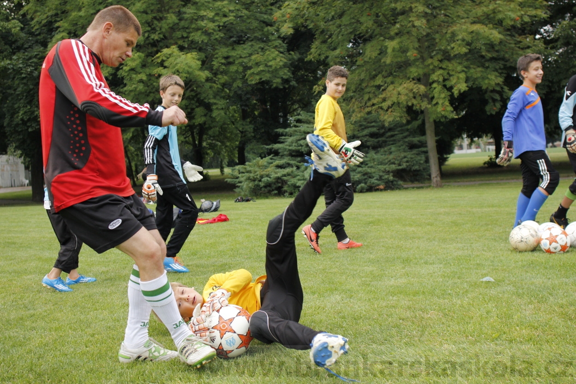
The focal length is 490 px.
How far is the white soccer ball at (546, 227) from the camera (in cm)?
617.6
